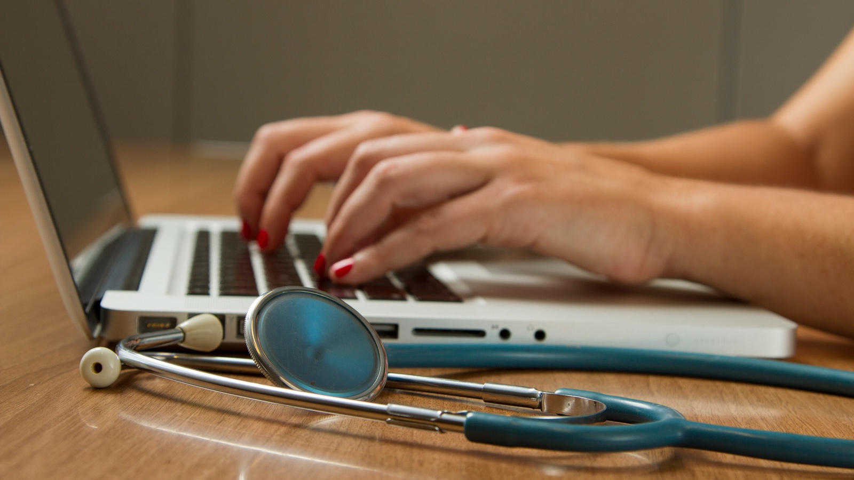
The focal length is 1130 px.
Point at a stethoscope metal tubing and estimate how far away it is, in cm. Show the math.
Position in the image: (429, 386)
Endpoints: (149, 355), (600, 407)
Size in pixels = sqrt((600 - 149)^2 + (407 - 355)^2) = 454 px
Real size ≈ 12.2 cm
Depth = focal length * real size / size in pixels = 1130 * 12.2 / 454 = 30.4 cm
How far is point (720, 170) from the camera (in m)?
0.58
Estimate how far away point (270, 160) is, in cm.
51.8
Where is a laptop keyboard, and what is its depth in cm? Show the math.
Position in the image: (290, 272)
Endpoints: (195, 261), (461, 300)
Size in pixels = sqrt((461 - 195)^2 + (300 - 261)^2) = 269 px
Real size ≈ 10.0 cm
Depth = focal length * real size / size in pixels = 1130 * 10.0 / 269 = 42.0 cm
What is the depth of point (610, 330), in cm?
35.7
